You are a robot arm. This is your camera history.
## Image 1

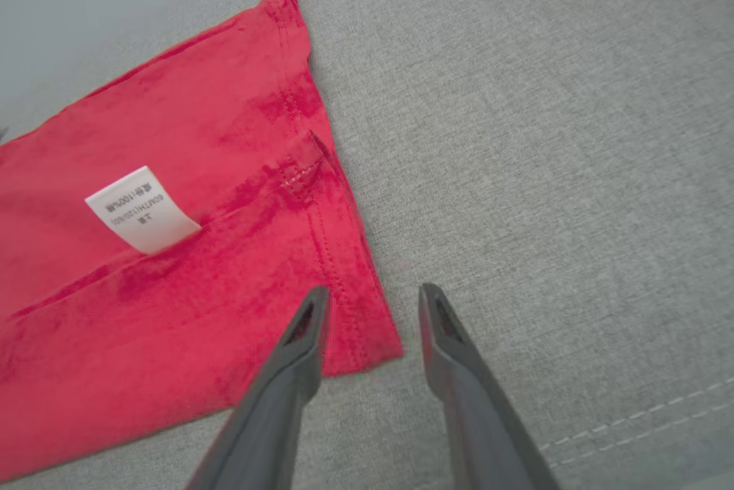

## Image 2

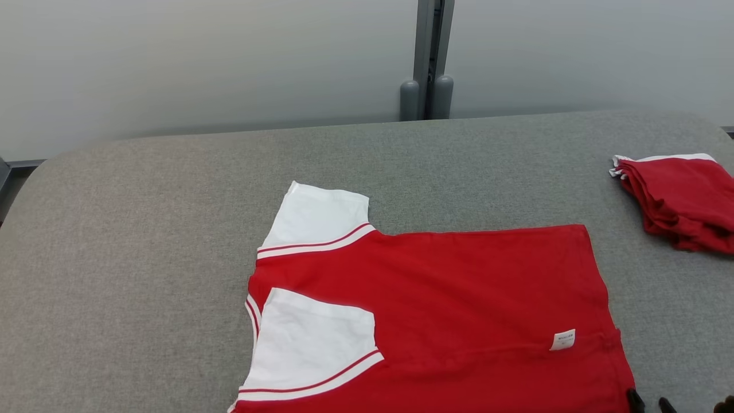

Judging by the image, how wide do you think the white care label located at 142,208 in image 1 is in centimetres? about 3.2 cm
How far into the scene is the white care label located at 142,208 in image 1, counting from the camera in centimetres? about 12.7 cm
